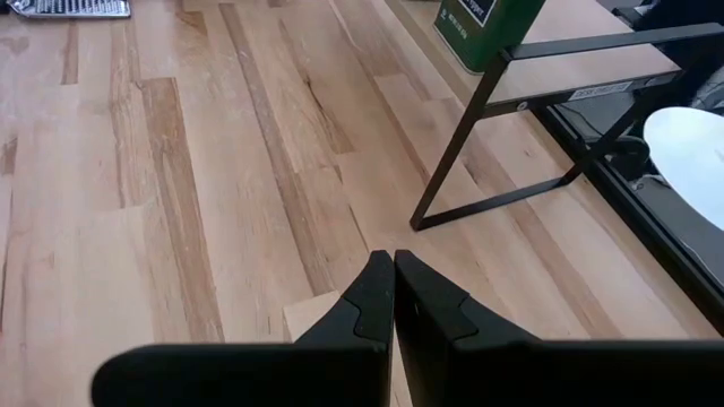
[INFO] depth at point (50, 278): 261 millimetres
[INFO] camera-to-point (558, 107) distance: 448 millimetres
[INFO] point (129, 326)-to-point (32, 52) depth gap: 127 millimetres
